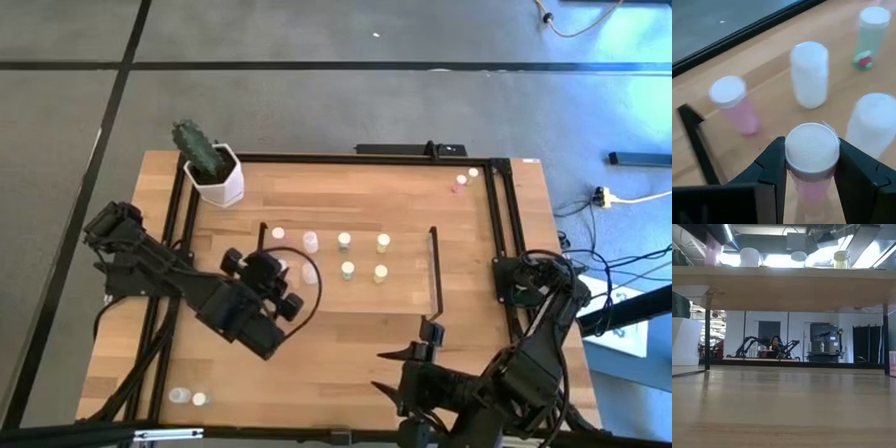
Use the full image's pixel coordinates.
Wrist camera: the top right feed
The camera is separated from point (731, 119) by 17 cm.
The z-distance from the camera to the white cap seen at (811, 150) is 9 cm.
The distance between the lens and point (799, 123) is 20 cm.
The estimated distance from the white cap seen at (811, 150) to point (867, 122) is 6 cm.
distance from point (765, 77) to point (677, 45) is roughly 182 cm
When point (867, 122) and point (677, 45) are compared by camera distance, the farther is point (677, 45).
The camera is separated from point (847, 47) by 25 cm.
